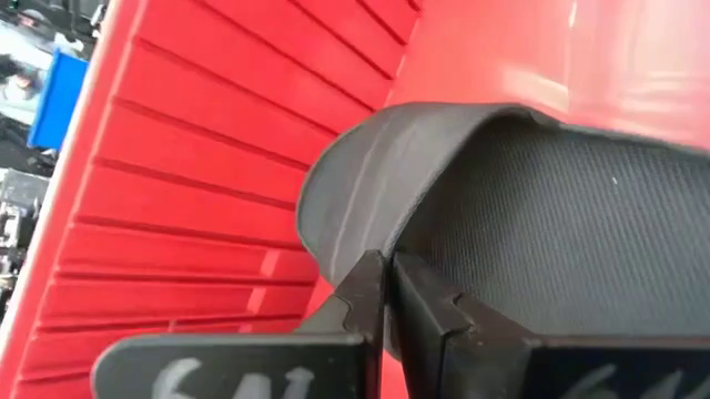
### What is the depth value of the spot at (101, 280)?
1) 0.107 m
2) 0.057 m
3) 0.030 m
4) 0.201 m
4

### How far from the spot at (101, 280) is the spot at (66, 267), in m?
0.019 m

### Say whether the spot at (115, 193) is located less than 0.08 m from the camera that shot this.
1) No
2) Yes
1

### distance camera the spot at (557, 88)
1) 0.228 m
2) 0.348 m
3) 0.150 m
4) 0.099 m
1

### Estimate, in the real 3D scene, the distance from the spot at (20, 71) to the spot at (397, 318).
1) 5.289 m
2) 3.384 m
2

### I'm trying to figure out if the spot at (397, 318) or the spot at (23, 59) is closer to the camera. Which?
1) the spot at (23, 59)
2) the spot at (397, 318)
2

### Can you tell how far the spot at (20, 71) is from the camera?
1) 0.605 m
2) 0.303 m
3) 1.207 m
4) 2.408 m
4

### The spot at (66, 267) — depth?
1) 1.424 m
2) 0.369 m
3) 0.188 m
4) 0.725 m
3

